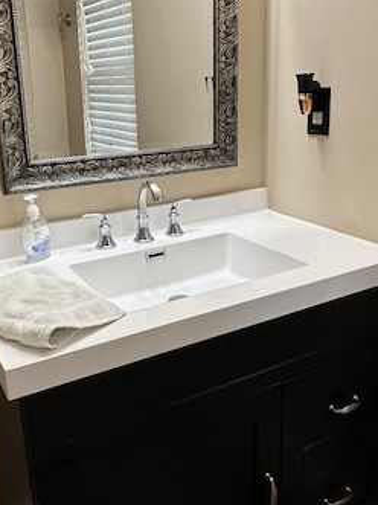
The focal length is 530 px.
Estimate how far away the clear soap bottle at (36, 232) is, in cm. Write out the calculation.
Opposite edges: (35, 195), (35, 262)
Real span ~ 16.9 cm
Span in the image = 262 - 195 = 67 px
Depth = focal length * real span / span in the image = 530 * 16.9 / 67 = 133.7 cm
